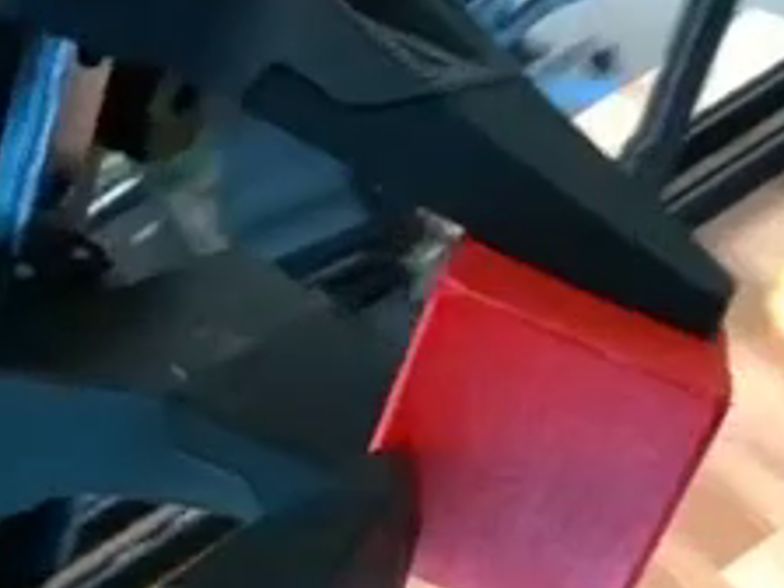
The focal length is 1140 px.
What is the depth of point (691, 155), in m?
0.68
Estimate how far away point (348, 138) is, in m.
0.13
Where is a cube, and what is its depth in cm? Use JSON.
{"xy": [551, 442], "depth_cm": 11.5}
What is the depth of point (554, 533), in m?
0.12
